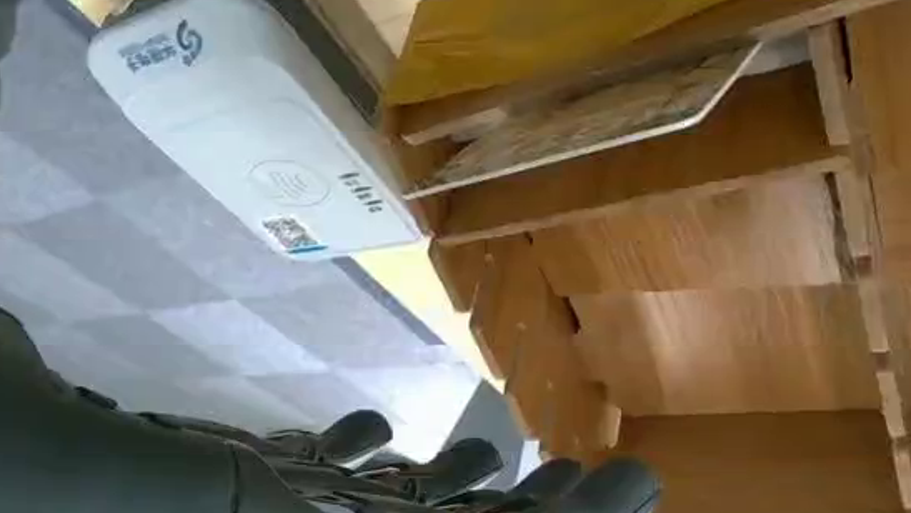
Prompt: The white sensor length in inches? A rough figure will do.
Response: 5

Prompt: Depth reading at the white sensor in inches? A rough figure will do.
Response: 10

